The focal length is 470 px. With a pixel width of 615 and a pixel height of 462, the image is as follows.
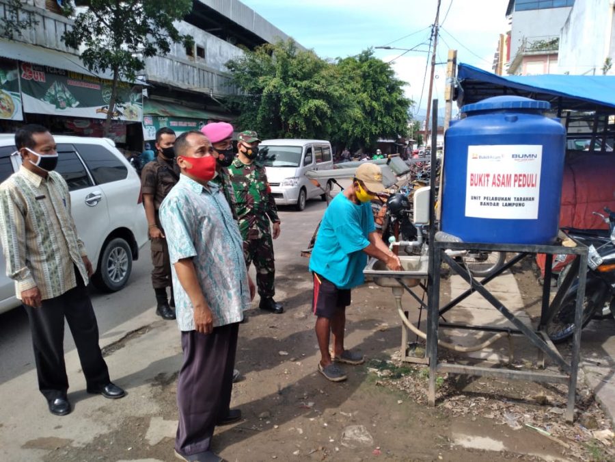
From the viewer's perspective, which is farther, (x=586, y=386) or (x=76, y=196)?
(x=76, y=196)

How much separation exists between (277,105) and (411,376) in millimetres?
15764

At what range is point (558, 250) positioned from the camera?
2.63m

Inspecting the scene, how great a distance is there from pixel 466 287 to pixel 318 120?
1280 centimetres

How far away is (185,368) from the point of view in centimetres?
249

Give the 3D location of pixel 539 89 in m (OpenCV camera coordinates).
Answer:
(1.95, -1.19, 3.98)

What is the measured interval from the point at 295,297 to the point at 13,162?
3.00 m

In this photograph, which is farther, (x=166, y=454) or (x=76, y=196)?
(x=76, y=196)

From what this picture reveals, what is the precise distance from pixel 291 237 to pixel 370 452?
19.9 feet

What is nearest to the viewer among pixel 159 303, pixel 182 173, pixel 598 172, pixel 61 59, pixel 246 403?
pixel 182 173

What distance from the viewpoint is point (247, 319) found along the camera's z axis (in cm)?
457

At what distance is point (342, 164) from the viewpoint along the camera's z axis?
912cm

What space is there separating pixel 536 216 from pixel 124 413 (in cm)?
274

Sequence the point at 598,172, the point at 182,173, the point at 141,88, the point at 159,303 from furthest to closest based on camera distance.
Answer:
the point at 141,88 → the point at 598,172 → the point at 159,303 → the point at 182,173

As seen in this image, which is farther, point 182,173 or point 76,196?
point 76,196

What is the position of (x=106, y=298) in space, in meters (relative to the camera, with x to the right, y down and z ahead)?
(-2.18, 0.73, 5.12)

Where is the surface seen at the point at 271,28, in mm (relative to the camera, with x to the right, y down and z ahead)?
(-1757, -9904, 23188)

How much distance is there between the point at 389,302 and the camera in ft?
17.1

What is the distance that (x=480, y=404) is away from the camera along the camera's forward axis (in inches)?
122

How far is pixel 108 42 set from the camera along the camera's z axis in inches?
406

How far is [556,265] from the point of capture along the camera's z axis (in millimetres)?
5336

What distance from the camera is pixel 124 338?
4.16 metres

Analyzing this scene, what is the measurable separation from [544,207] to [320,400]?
1.84 m
